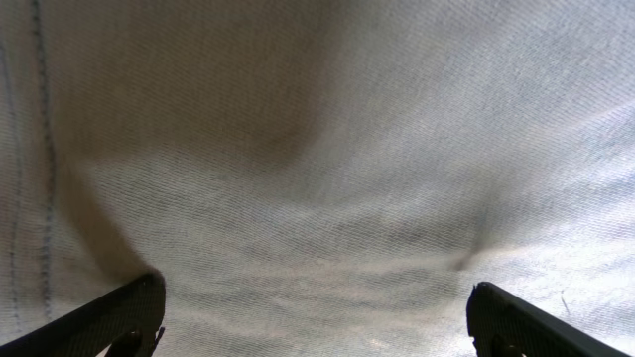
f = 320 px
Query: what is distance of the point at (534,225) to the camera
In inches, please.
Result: ~3.9 in.
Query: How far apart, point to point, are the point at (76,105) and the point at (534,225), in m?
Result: ~0.127 m.
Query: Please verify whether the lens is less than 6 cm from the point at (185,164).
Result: No.
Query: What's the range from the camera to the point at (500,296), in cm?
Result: ~8.1 cm.
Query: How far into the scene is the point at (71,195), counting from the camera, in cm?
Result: ~8.2 cm.
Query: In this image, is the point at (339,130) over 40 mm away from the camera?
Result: Yes.
